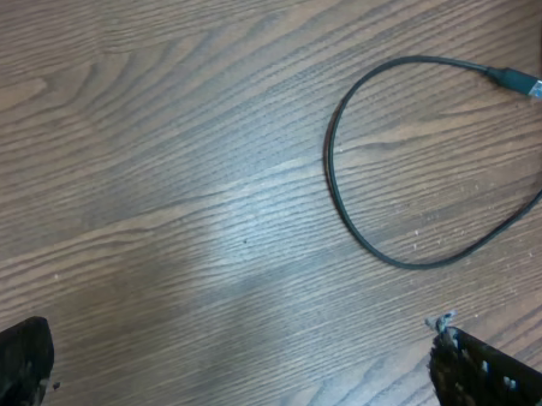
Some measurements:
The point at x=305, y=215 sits 0.30 metres from the camera.
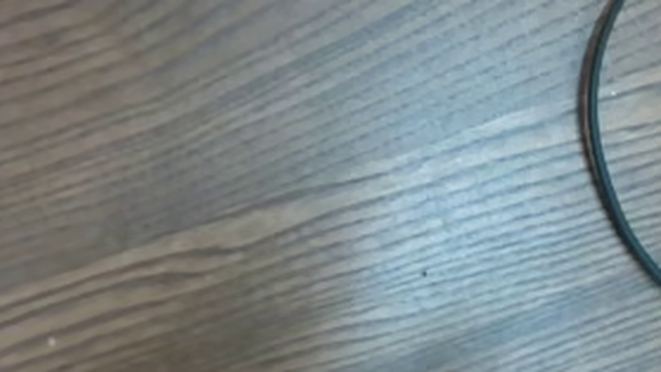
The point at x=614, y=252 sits 0.29 metres from the camera.
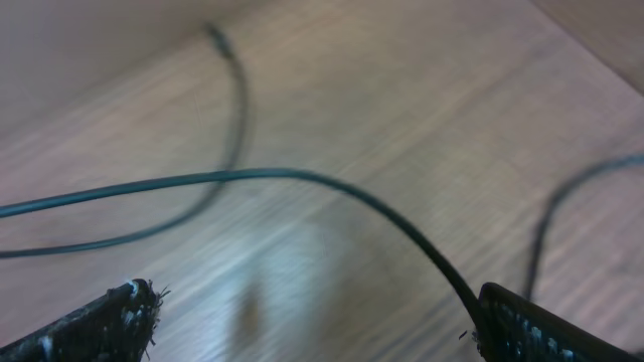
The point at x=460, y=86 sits 0.24 metres from the camera.
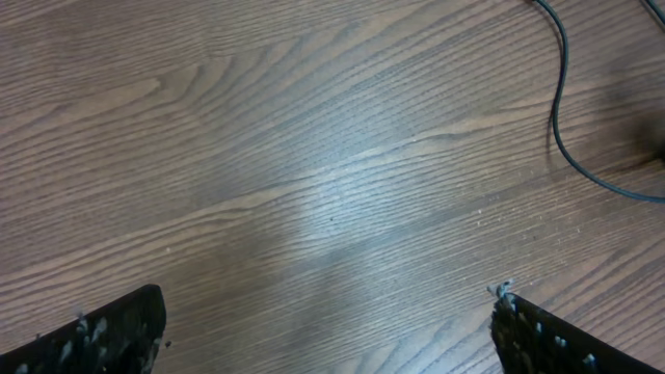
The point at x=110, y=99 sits 0.29 metres from the camera.
